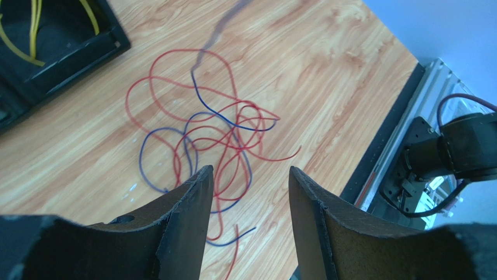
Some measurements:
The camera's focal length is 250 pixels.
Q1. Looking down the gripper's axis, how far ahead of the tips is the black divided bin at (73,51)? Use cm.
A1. roughly 14.7cm

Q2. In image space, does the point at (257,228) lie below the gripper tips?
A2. yes

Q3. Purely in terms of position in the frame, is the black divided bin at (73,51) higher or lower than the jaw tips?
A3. higher

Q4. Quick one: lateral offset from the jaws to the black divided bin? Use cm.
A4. left 18.0cm

